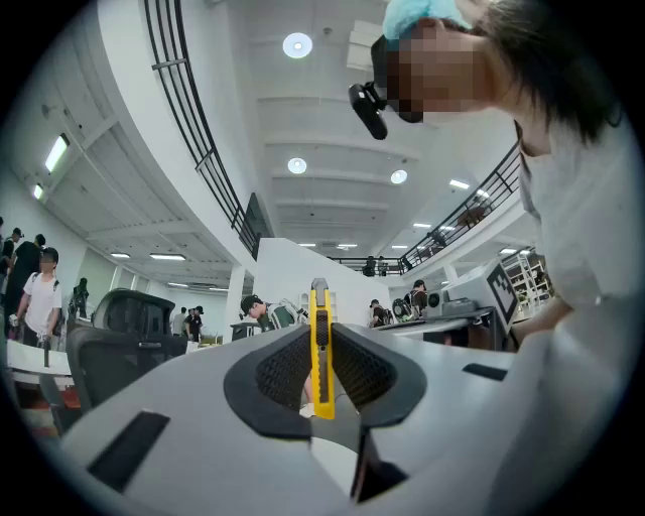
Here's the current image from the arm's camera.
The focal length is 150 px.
Operator: Which has the lower depth value, point column 407, row 211 or the yellow utility knife @ column 321, row 353?
Robot: That's the yellow utility knife @ column 321, row 353.
Operator: Based on this photo, what's the distance between the yellow utility knife @ column 321, row 353 and point column 407, row 211 in meters?
Robot: Looks like 6.65 m.
Operator: What depth does the camera see point column 365, row 265 at in meters?
Robot: That's 6.29 m.
Operator: Quick one: depth of point column 366, row 149 in meters?
Robot: Depth: 3.84 m.
